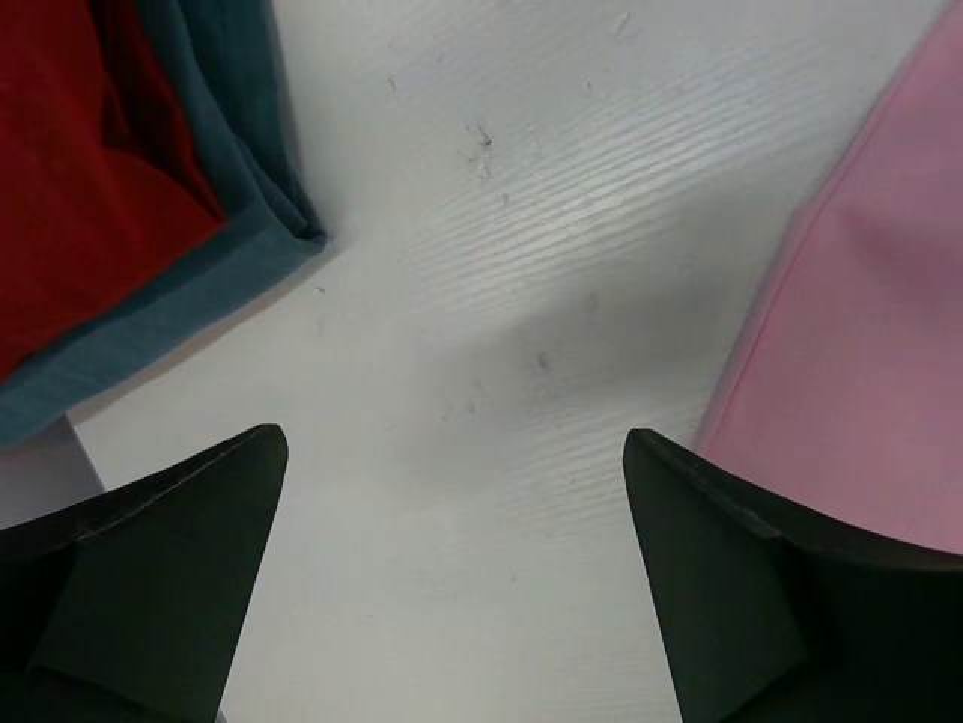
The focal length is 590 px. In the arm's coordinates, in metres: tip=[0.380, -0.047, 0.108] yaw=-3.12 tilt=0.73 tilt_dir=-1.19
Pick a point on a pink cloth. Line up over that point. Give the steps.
Pink cloth: at (837, 407)
Where the gripper would land: (532, 368)
Error right in the picture ~ 0.108 m
Error up in the picture ~ -0.006 m
Picture right, in the arm's axes = (cos(yaw), sin(yaw)) = (cos(-3.12), sin(-3.12)) = (-1.000, -0.022)
Picture up, in the arm's axes = (-sin(yaw), cos(yaw)) = (0.022, -1.000)
Move = error right * picture right + error up * picture up = 0.108 * (-1.000, -0.022) + (-0.006) * (0.022, -1.000) = (-0.108, 0.004) m
Goal = tip + move = (0.380, -0.047) + (-0.108, 0.004) = (0.272, -0.043) m
Distance to move = sqrt((-0.108)**2 + 0.004**2) = 0.108 m
Lined up already (within 0.02 m)? 0.108 >= 0.02, so no
